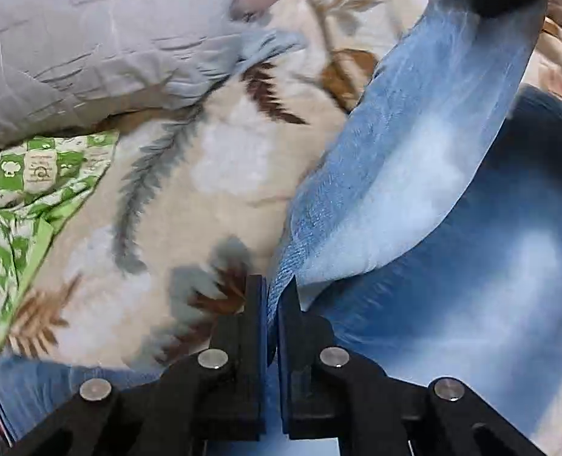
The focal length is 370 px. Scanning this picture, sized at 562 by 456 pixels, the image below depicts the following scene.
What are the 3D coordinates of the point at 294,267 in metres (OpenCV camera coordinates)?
(0.004, 0.013, 0.122)

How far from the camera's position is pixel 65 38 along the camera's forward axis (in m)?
0.308

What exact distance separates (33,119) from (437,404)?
0.429 metres

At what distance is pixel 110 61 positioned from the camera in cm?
33.2

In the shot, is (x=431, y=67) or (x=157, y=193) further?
(x=157, y=193)

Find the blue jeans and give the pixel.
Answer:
(437, 159)

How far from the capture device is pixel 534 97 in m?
0.248

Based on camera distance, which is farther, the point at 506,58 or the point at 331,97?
the point at 331,97

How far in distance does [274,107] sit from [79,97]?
219 millimetres

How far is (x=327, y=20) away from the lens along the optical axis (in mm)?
476

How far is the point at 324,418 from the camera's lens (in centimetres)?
7.1

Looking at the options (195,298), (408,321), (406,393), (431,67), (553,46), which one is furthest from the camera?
(553,46)

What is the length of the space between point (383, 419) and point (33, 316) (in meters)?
0.366

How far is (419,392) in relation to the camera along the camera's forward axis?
0.075 meters

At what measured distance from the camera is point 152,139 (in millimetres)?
413

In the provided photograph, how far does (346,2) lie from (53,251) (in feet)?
1.769

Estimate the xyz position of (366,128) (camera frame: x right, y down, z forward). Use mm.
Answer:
(34, -38, 139)

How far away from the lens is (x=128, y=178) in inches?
15.13
